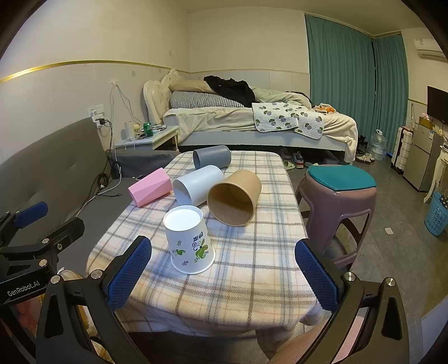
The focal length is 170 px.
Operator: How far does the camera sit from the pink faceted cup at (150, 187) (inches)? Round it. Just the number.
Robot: 14
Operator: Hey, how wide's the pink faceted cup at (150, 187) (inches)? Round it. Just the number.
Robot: 2
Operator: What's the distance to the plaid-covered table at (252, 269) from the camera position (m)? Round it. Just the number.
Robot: 0.23
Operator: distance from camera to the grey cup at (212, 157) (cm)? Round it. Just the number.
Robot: 49
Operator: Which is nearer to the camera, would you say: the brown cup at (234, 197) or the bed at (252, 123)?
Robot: brown cup
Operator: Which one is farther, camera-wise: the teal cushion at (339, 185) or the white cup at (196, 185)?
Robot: teal cushion
